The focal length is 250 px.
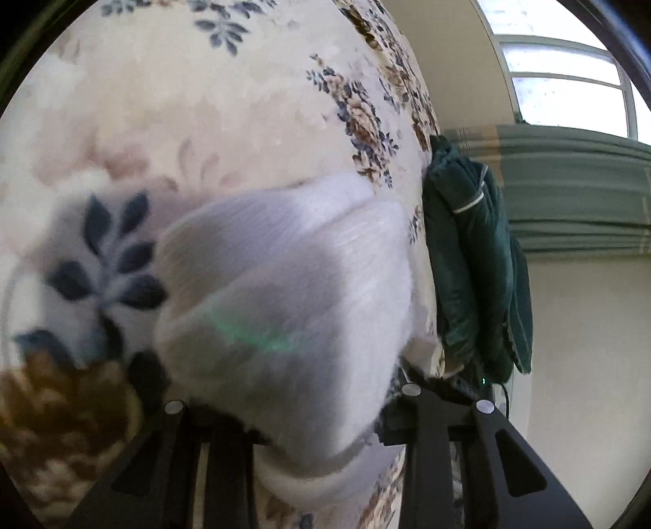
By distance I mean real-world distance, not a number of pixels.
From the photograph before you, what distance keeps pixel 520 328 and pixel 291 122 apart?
2.500 feet

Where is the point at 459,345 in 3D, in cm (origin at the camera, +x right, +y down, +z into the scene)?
(42.4, 23.3, 69.4)

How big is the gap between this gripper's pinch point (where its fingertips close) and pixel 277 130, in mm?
165

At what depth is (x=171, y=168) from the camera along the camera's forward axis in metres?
0.11

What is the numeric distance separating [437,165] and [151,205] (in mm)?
672

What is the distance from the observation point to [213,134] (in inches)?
5.12

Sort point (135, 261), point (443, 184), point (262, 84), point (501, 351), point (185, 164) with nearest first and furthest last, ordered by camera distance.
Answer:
point (135, 261) → point (185, 164) → point (262, 84) → point (443, 184) → point (501, 351)

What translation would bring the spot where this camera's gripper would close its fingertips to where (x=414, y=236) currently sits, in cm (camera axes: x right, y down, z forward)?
(17.7, -11.0, 34.9)

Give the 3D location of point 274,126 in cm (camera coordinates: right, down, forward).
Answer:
(-4.4, -12.0, 17.5)

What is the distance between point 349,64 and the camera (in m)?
0.29

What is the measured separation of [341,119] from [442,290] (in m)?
0.50

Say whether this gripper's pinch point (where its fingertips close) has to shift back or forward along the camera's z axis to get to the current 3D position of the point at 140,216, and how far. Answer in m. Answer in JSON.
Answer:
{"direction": "back", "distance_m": 0.035}

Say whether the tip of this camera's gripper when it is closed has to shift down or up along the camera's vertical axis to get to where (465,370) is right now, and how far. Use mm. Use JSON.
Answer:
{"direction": "down", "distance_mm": 316}

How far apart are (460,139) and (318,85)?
111.1 cm

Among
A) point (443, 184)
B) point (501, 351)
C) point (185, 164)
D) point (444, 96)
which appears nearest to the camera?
point (185, 164)

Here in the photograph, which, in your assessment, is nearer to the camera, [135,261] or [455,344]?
[135,261]

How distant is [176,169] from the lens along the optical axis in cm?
11.1

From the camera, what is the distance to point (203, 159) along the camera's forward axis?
12.6 centimetres

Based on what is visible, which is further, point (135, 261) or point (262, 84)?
point (262, 84)

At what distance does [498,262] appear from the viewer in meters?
0.52

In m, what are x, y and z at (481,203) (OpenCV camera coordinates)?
(0.362, -0.164, 0.488)

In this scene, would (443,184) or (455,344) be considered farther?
(455,344)

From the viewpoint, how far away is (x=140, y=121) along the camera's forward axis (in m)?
0.09

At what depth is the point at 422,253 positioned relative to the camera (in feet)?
1.73

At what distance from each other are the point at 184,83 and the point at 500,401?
1.16 meters

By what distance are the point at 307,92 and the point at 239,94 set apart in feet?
0.33

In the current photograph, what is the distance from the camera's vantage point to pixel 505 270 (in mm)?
531
